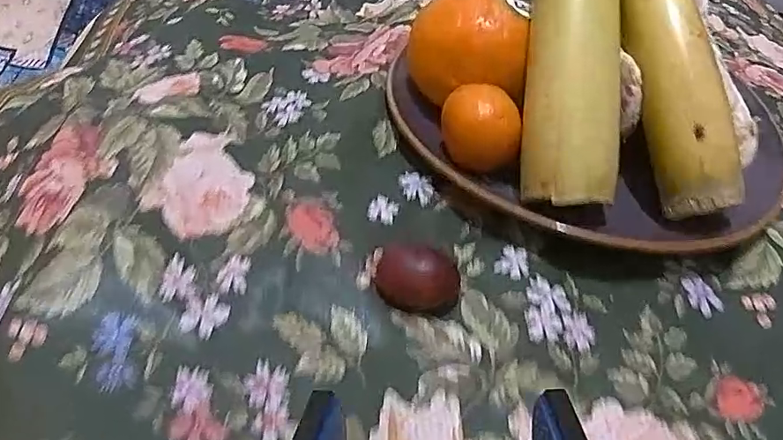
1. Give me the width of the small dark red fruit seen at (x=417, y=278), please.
~2.9 centimetres
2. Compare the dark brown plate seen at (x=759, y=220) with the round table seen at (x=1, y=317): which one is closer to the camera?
the round table
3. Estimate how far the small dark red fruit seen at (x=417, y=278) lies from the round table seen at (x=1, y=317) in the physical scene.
~15.0 centimetres
